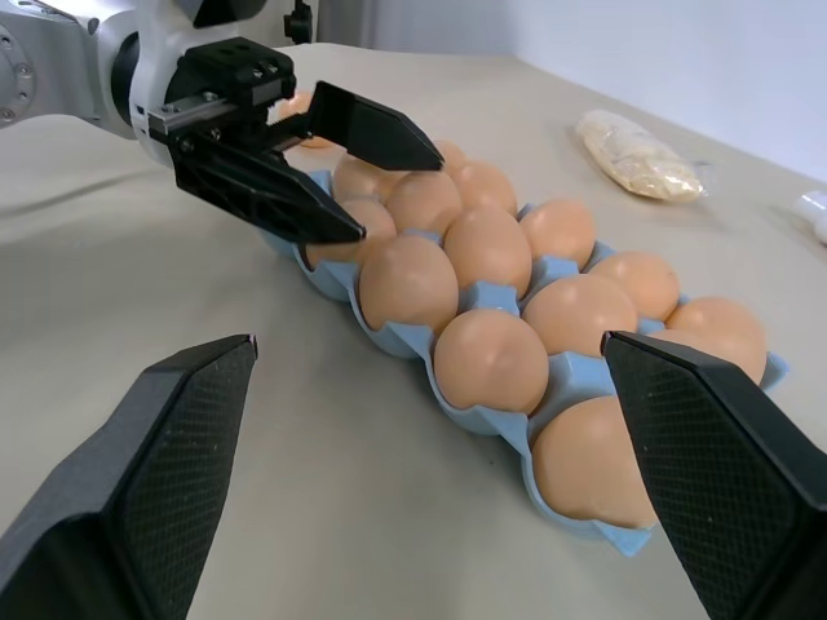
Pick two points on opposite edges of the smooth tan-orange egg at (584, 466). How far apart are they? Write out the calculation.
Real size ≈ 3.7 cm
Edge pixels: (566, 410), (603, 521)
Size in the image = √((603 - 566)² + (521 - 410)²) = 117 px
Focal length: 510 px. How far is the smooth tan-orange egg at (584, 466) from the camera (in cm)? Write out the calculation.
Distance from the camera = focal length × real size / size in the image = 510 × 3.7 / 117 = 16.1 cm
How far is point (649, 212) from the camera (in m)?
0.422
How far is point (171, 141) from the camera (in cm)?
19.0
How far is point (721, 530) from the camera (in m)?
0.067
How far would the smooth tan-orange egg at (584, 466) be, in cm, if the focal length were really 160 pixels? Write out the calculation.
Distance from the camera = focal length × real size / size in the image = 160 × 3.7 / 117 = 5.1 cm
